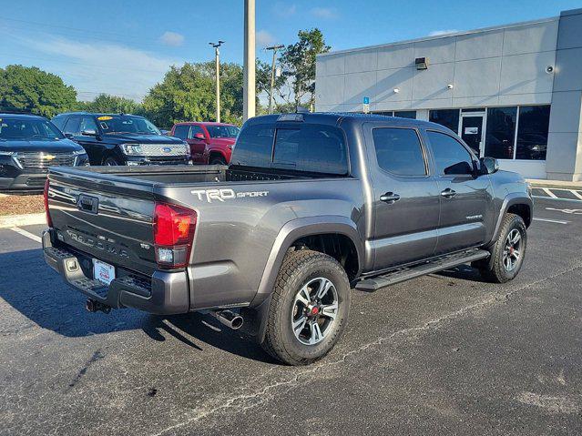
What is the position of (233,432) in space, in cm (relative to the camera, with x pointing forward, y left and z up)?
(275, 32, -120)

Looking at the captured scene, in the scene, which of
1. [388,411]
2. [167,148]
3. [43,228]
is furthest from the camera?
[167,148]

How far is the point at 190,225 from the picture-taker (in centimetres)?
290

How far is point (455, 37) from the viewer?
20.5 metres

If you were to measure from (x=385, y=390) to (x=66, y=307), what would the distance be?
10.2 feet

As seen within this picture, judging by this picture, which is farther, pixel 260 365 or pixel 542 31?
pixel 542 31

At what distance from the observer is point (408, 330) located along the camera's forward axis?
428 centimetres

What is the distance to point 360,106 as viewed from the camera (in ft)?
78.5

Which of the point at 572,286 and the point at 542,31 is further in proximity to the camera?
the point at 542,31

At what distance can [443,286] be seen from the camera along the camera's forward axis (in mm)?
5636

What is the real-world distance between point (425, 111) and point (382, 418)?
68.2 feet

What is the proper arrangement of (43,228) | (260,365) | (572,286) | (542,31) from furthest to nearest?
(542,31)
(43,228)
(572,286)
(260,365)

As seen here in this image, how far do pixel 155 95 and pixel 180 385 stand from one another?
6232 cm

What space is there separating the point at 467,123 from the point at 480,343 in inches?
730

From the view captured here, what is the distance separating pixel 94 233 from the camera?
3513mm

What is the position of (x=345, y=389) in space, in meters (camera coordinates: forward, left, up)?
(3.26, -0.36, -1.14)

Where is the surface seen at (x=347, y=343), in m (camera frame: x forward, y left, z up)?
(4.00, -0.46, -1.02)

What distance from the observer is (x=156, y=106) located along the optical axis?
58284 mm

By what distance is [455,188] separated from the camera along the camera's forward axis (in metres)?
4.87

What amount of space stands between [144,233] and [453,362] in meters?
2.42

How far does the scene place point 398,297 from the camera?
17.1 ft

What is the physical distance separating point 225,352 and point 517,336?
2473 mm
